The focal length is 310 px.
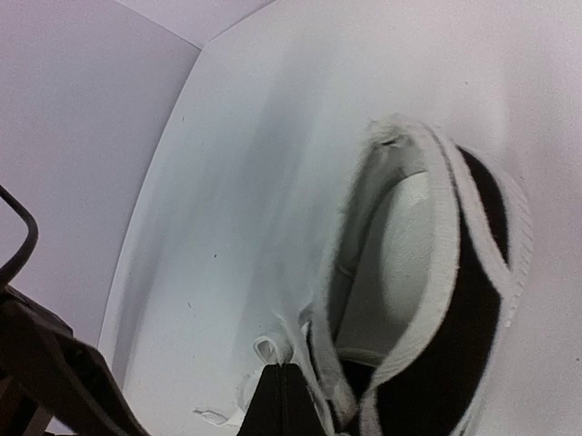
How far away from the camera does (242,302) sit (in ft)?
0.79

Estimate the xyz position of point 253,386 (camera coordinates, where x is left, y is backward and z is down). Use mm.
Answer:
(23, -204, 122)

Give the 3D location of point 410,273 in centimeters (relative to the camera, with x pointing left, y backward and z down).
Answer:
(-4.9, -11.4, 2.2)

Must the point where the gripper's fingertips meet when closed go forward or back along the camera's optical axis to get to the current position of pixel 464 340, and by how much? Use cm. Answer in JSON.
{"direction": "back", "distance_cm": 2.0}

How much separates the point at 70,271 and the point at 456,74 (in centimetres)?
63.0

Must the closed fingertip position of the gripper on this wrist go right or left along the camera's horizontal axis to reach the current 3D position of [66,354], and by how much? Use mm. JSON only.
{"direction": "left", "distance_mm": 90}

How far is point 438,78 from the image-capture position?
0.559 feet

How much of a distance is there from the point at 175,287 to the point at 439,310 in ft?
1.03

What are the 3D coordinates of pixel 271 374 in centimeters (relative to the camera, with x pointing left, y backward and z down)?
(0.4, -8.3, 4.5)

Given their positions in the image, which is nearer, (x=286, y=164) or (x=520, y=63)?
(x=520, y=63)

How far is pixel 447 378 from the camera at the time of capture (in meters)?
0.07

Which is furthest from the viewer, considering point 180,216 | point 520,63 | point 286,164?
point 180,216

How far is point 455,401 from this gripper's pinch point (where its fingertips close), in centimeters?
5.5

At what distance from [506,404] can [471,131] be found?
5.51 inches

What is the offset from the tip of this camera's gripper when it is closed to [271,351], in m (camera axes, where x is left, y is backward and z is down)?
(0.008, -0.110, 0.040)

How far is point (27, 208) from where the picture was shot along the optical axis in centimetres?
42.1

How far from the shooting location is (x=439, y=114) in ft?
0.54

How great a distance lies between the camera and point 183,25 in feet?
1.70

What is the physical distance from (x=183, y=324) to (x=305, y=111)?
23.9 centimetres

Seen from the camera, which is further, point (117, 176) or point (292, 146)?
point (117, 176)

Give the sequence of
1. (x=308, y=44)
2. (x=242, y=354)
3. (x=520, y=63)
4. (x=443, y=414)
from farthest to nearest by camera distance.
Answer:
(x=308, y=44) → (x=242, y=354) → (x=520, y=63) → (x=443, y=414)

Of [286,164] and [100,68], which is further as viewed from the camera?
[100,68]

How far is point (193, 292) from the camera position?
300mm

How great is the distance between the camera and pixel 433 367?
2.81 inches

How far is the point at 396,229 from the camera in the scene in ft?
0.39

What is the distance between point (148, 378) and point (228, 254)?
0.21 metres

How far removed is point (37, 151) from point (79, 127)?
0.293ft
